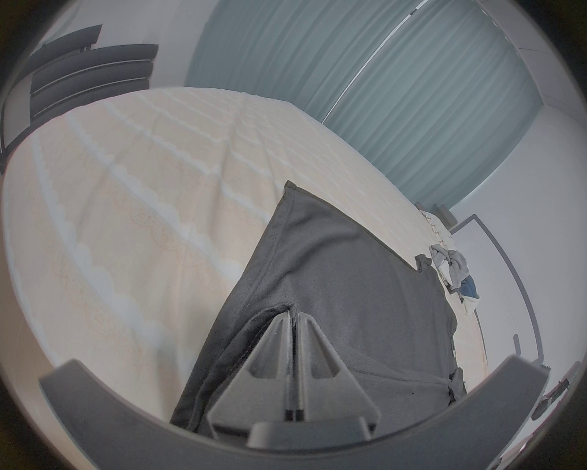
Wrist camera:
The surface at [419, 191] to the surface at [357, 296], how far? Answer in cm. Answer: About 189.8cm.
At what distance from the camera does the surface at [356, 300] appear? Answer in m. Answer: About 0.175m.
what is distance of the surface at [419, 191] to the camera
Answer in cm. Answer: About 142.7cm.
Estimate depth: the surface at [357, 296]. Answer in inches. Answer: About 7.1in.
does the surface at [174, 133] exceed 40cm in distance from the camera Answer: No.
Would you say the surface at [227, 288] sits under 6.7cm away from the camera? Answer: No.
